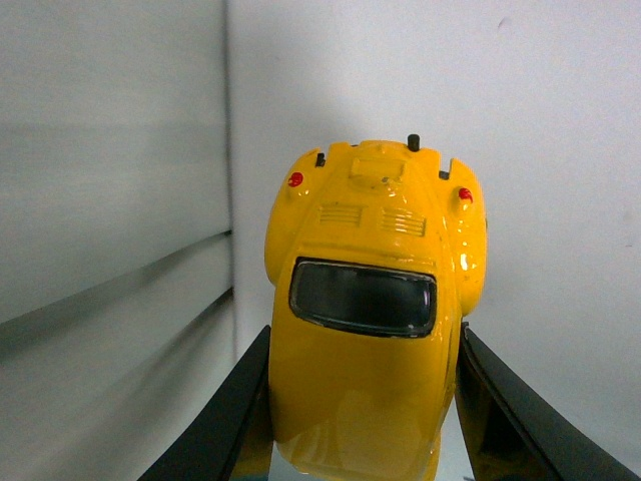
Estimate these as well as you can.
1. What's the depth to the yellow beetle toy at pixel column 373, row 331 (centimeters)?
Maybe 7.0 cm.
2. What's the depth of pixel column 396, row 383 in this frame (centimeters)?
About 7.1 cm.
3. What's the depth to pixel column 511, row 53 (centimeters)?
That's 14.4 cm.
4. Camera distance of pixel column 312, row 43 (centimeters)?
16.7 cm or so.
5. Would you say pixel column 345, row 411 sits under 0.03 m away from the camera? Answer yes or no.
no
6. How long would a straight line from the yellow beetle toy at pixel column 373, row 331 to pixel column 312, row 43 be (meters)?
0.140 m or so.
